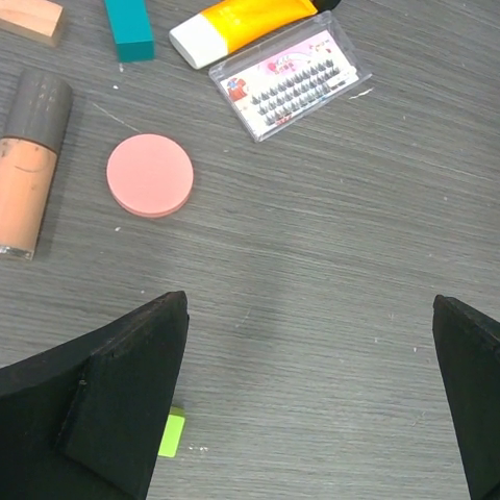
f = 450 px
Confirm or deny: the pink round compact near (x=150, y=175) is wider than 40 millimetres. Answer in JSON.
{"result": true}
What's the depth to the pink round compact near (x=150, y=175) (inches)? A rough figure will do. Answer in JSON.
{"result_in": 12}
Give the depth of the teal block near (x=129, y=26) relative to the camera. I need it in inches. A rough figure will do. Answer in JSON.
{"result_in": 12}
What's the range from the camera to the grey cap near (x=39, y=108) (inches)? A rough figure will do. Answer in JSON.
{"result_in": 11}
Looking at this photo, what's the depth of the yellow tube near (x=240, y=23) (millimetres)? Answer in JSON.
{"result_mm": 330}
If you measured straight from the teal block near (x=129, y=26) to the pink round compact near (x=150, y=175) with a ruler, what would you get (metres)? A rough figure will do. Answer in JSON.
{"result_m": 0.10}
